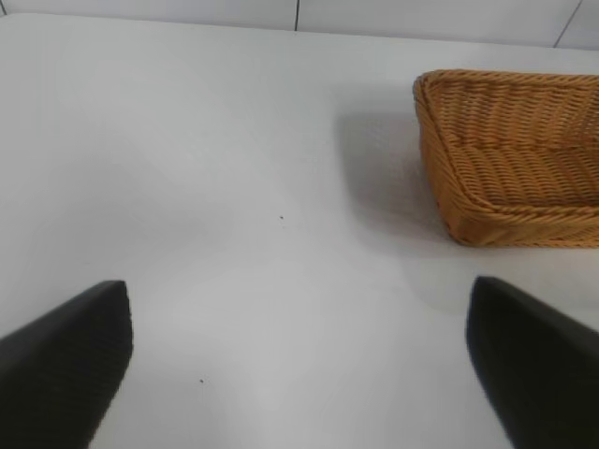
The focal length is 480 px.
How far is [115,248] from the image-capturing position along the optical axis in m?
0.413

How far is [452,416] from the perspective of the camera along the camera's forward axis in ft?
1.116

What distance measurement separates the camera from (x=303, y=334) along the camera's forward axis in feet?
1.219

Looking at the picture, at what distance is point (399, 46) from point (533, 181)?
28.0cm

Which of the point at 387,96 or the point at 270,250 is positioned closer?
the point at 270,250

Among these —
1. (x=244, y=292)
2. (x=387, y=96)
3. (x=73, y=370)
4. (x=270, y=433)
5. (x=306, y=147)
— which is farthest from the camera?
(x=387, y=96)

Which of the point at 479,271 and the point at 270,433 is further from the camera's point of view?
the point at 479,271

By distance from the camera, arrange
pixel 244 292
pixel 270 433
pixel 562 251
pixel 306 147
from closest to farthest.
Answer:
pixel 270 433, pixel 244 292, pixel 562 251, pixel 306 147

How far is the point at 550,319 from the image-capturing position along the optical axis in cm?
9.6

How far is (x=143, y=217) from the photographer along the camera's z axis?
437mm

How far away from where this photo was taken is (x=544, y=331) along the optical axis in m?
0.092

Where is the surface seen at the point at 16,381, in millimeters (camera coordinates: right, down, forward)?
(-45, 27, 77)

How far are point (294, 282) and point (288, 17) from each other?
0.421 m

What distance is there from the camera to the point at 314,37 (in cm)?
66.0

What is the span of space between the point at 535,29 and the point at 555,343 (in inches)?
28.72

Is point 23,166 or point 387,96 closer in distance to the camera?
point 23,166

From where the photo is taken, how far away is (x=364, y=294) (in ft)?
1.314

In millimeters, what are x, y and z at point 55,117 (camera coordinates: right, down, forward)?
(-263, -100, 514)

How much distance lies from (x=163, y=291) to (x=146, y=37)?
382mm

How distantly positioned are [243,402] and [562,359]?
28.4cm

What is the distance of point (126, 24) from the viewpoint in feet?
2.088

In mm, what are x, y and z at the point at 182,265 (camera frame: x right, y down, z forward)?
(-102, 45, 406)

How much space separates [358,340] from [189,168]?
0.787 ft
